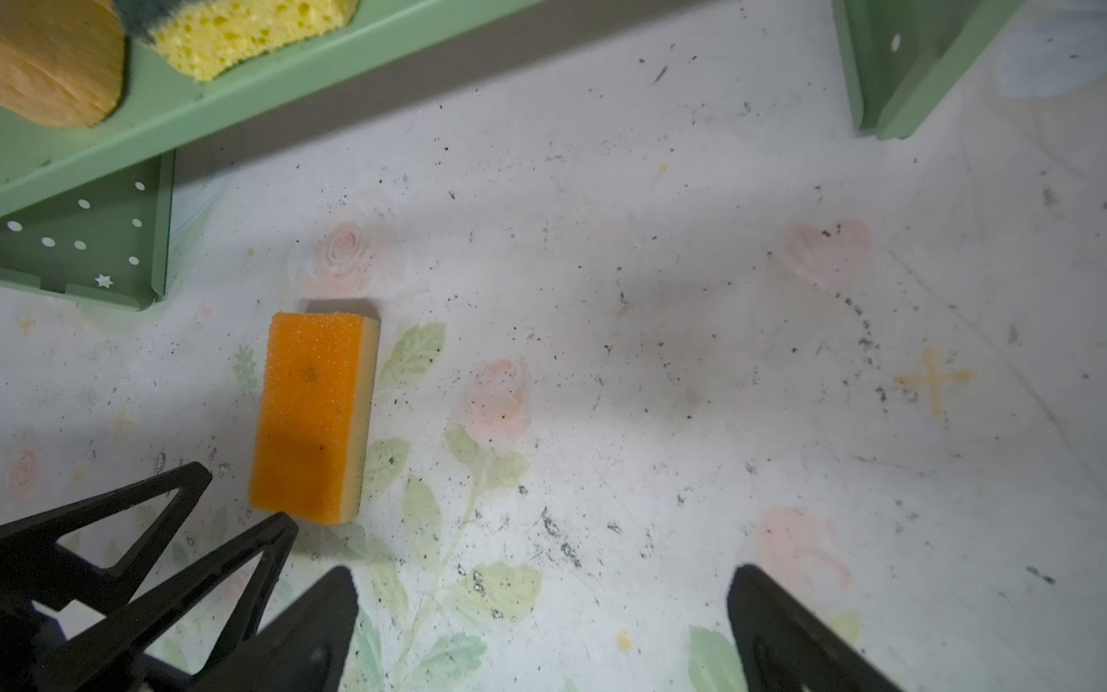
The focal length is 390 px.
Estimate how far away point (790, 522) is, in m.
0.17
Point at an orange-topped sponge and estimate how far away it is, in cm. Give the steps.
Location: (320, 361)
Edges: (260, 409), (368, 423)
Size in pixels = √((368 - 260)² + (423 - 409)²) = 109 px
Physical size ≈ 7.0 cm
Distance from the camera = focal length · physical size / size in pixels = 390 · 7.0 / 109 = 25.0 cm
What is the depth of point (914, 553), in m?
0.16
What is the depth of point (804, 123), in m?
0.19
